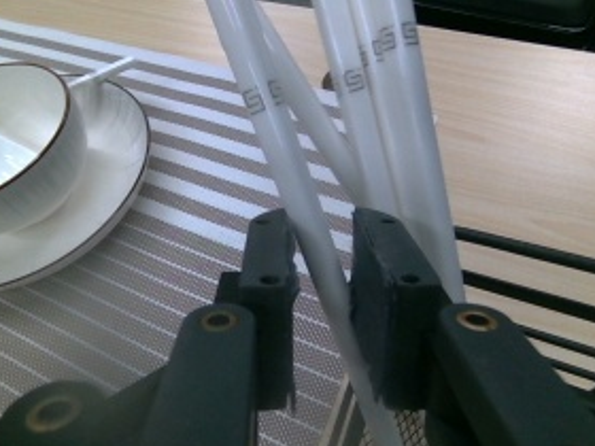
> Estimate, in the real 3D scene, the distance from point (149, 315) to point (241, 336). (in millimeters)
220 millimeters.
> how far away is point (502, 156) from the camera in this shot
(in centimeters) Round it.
31 centimeters.
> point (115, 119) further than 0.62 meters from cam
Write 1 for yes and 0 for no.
0
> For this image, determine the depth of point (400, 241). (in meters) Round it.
0.09 meters.
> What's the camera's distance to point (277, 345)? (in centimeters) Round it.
8 centimeters.
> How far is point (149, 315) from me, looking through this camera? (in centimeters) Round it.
27 centimeters.
